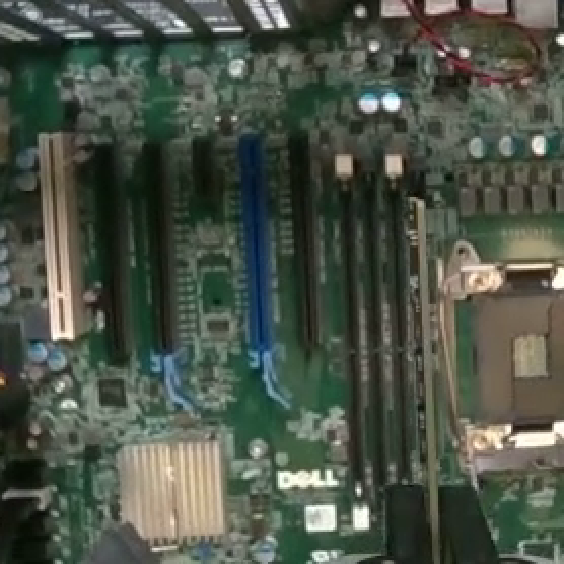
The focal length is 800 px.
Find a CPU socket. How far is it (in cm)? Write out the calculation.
Pixel: (536, 319)
Endpoints: (527, 262), (534, 469)
Apparent size = sqrt((534 - 527)^2 + (469 - 262)^2) = 207 px
Actual size: about 9.0 cm
Depth = focal length * actual size / apparent size = 800 * 9.0 / 207 = 34.8 cm
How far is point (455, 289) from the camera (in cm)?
34.7
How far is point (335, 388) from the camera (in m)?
0.350
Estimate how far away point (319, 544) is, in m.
0.352
